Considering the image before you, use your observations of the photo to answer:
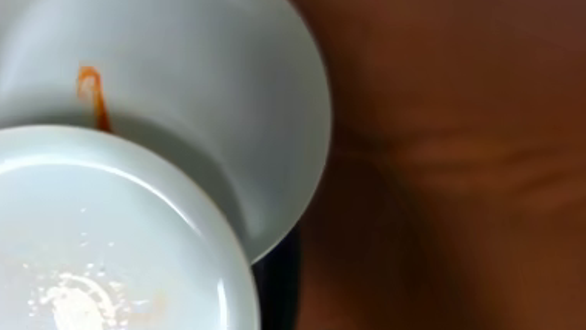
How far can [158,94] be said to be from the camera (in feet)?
0.891

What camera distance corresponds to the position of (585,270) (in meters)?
0.370

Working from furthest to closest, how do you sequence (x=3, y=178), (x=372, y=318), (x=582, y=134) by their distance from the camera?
(x=582, y=134) → (x=372, y=318) → (x=3, y=178)

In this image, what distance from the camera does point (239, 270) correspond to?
10.02 inches

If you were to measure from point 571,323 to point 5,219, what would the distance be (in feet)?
1.208

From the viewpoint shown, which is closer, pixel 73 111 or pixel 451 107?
pixel 73 111

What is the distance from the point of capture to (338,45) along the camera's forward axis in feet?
1.106

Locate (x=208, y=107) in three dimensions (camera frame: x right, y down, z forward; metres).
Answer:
(-0.047, -0.032, 0.279)

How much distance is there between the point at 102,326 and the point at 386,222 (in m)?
0.180

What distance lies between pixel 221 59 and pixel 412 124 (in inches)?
5.51

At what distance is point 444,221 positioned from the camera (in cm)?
33.7

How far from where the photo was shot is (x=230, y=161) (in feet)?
0.920

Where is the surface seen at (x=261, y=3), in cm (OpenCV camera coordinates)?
(-1.8, -9.0, 28.4)

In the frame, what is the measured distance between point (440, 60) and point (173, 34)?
192mm

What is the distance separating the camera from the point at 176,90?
0.274 m

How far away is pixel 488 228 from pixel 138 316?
0.238 meters

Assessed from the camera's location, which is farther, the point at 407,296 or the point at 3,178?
the point at 407,296

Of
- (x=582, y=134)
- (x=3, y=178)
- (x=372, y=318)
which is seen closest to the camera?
(x=3, y=178)

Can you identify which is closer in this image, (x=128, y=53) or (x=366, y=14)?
(x=128, y=53)

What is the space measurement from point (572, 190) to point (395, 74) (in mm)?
164

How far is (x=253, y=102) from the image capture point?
283mm

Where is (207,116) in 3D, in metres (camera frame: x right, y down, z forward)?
(-0.048, -0.027, 0.278)

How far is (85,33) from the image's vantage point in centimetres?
26.2
